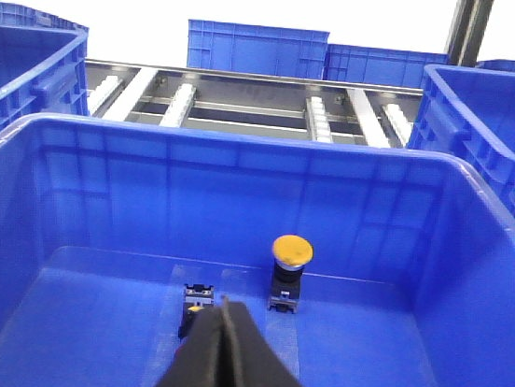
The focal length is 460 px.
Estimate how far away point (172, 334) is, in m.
0.440
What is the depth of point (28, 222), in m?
0.448
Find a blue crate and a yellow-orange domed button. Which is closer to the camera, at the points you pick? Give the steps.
Blue crate: pixel (233, 47), depth ≈ 115.8 cm
Yellow-orange domed button: pixel (292, 250), depth ≈ 42.2 cm
Compare the depths: 42.2 < 115.8
Closer: yellow-orange domed button
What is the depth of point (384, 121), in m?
0.945
